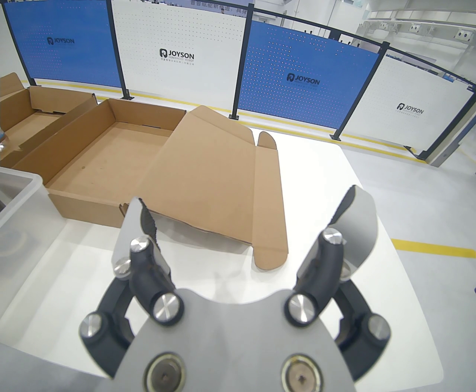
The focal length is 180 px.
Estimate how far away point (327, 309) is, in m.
0.250
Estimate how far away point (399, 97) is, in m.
2.017
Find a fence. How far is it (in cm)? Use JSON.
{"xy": [359, 85], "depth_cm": 201.0}
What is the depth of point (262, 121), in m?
2.462
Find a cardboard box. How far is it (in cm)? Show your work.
Pixel: (218, 183)
Opposite edges: (162, 147), (284, 211)
Span in the image = √((284 − 162)² + (211 − 147)²) = 138 px
Actual span ≈ 27.2 cm
Distance = focal length × actual span / span in the image = 180 × 27.2 / 138 = 35.5 cm
